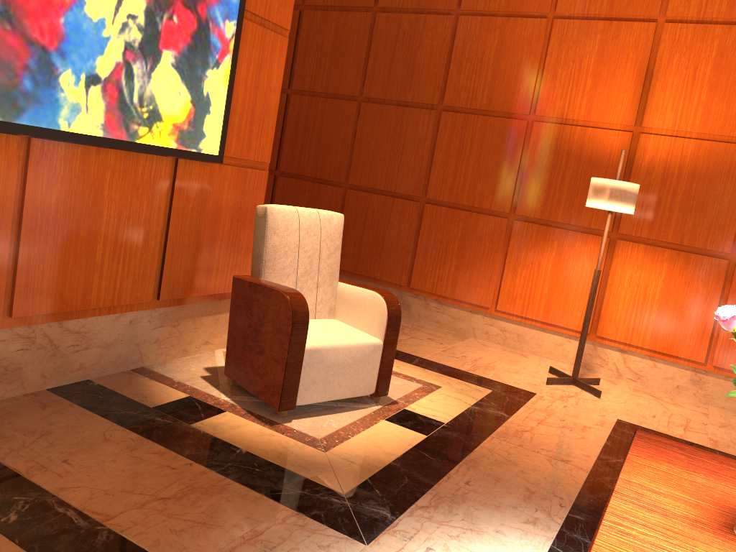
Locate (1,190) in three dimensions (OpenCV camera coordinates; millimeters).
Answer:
(-1437, -234, 2495)

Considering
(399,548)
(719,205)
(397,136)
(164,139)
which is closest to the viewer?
(399,548)

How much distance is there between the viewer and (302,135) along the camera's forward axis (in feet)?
20.1

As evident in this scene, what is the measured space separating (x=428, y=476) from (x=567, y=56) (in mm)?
3583

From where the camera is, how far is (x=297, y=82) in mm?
6151

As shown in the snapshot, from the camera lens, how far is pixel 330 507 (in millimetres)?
2312

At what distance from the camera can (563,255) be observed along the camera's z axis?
4.99 metres

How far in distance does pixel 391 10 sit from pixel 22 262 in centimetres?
409

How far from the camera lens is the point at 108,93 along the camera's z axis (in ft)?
9.02

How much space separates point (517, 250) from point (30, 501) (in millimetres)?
3958

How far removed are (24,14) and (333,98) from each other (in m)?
3.78

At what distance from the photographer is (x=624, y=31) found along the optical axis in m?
4.74

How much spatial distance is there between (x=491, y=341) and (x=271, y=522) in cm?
347

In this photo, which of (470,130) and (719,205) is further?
(470,130)

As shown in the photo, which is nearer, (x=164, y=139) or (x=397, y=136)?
(x=164, y=139)

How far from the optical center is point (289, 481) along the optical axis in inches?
96.1

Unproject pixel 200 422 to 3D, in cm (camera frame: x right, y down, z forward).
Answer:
(-74, 77, 283)

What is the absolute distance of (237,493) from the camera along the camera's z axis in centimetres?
230

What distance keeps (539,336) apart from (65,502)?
3886mm

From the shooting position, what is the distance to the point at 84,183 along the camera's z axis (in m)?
2.81

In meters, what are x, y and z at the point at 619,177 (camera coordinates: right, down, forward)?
(1.69, -0.49, 4.30)

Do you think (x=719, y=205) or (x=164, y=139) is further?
(x=719, y=205)

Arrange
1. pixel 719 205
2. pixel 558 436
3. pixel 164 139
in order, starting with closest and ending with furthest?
pixel 164 139, pixel 558 436, pixel 719 205
